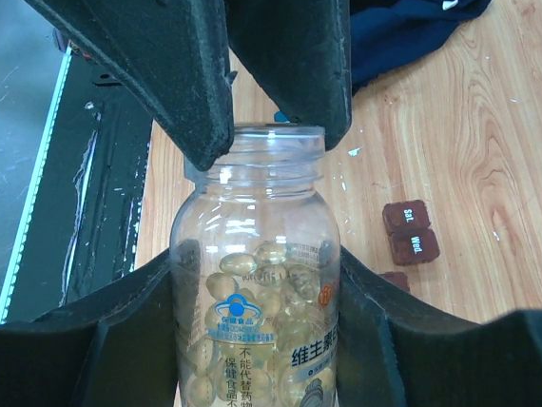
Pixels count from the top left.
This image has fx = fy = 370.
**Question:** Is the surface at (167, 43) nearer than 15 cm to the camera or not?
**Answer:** Yes

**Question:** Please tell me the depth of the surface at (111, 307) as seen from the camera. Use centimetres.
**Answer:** 8.1 cm

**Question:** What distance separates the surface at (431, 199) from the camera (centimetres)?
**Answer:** 36.8 cm

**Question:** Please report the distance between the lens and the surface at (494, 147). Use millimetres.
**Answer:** 384 mm

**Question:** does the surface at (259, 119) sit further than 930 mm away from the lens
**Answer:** No

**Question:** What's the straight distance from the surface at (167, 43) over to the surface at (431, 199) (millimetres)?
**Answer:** 344 mm

